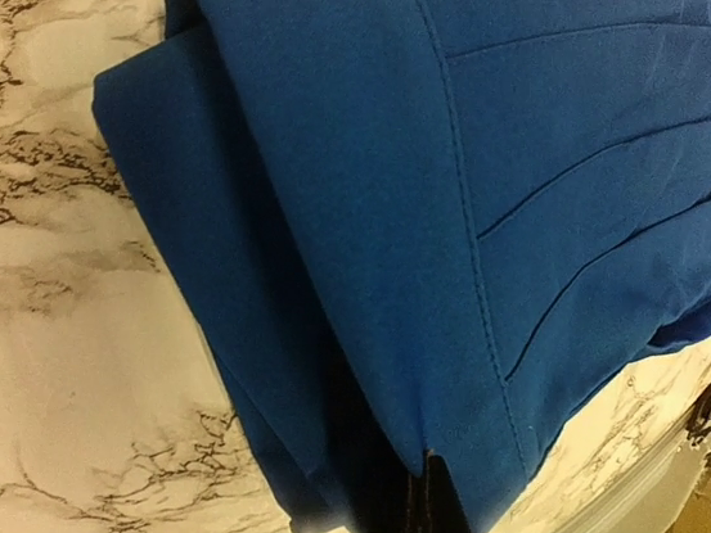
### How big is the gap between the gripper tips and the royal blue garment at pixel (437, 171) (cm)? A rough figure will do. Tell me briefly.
The royal blue garment is 8 centimeters away.

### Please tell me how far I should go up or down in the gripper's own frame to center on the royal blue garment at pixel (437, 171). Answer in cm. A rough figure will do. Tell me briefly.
The gripper should go 6 centimeters up.

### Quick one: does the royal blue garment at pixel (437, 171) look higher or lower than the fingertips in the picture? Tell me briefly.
In the picture, the royal blue garment at pixel (437, 171) appears higher than the fingertips.

